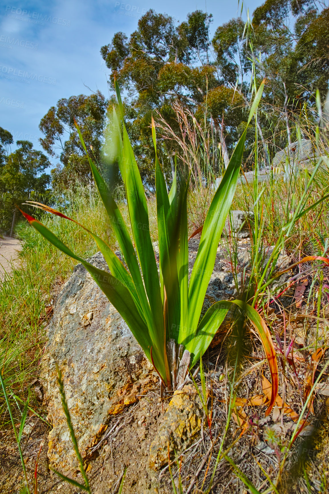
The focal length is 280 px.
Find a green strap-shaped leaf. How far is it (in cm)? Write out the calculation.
Position in the image: (141, 235)
Edge pixels: (115, 81), (161, 348)
Size in the image = sqrt((161 - 115)**2 + (348 - 81)**2) = 271 px
Actual size ~ 55.9 cm
Depth = focal length * actual size / size in the image = 280 * 55.9 / 271 = 57.8 cm
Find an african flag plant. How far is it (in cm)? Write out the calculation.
Position in the image: (168, 289)
Edge pixels: (116, 84), (267, 412)
Size in the image = sqrt((267 - 116)**2 + (412 - 84)**2) = 361 px
Actual size ~ 75.2 cm
Depth = focal length * actual size / size in the image = 280 * 75.2 / 361 = 58.3 cm
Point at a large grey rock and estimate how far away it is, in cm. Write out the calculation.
Position in the image: (89, 366)
Edge pixels: (74, 470), (99, 252)
Size in the image = sqrt((99 - 74)**2 + (470 - 252)**2) = 219 px
Actual size ~ 55.8 cm
Depth = focal length * actual size / size in the image = 280 * 55.8 / 219 = 71.3 cm
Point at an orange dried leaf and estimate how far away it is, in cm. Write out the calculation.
Position in the image: (278, 400)
Edge pixels: (262, 376), (296, 420)
Size in the image = sqrt((296 - 262)**2 + (420 - 376)**2) = 56 px
Actual size ~ 11.0 cm
Depth = focal length * actual size / size in the image = 280 * 11.0 / 56 = 55.0 cm
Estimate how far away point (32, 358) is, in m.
0.896
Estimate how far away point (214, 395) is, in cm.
58.5
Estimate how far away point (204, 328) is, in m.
0.575
